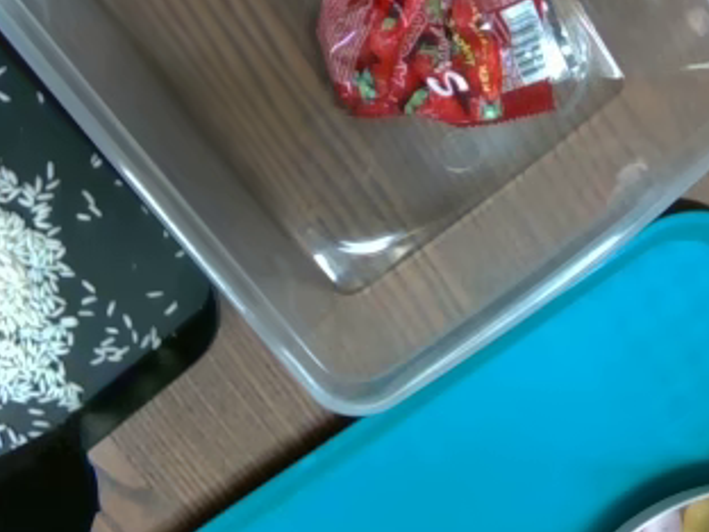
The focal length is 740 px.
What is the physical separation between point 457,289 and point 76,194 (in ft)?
0.53

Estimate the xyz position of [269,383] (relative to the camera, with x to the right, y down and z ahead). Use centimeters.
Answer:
(-3.6, 5.0, 33.3)

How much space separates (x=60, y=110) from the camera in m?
0.30

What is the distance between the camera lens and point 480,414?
0.34m

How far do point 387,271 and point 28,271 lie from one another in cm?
14.5

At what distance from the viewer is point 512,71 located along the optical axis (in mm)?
291

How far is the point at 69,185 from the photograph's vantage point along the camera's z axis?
0.31 m

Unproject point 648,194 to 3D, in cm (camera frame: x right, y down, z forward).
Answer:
(9.4, -2.3, 22.4)

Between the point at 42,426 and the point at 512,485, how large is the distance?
0.676 feet

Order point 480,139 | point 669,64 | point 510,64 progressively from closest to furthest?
point 669,64
point 510,64
point 480,139

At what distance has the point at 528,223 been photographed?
1.060ft

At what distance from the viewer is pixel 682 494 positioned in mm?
340

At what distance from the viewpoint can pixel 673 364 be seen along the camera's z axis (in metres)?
0.34

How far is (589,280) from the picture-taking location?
0.33 metres

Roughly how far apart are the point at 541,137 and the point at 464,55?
2.30 inches

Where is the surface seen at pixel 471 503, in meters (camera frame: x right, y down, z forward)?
(0.055, 0.109, 0.345)

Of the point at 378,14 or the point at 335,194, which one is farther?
the point at 335,194

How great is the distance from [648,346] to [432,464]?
114mm

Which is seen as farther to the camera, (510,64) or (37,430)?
(37,430)

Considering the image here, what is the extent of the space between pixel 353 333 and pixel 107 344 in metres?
0.10

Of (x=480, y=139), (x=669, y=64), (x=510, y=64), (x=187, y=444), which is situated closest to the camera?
(x=669, y=64)

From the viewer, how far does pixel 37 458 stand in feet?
0.29
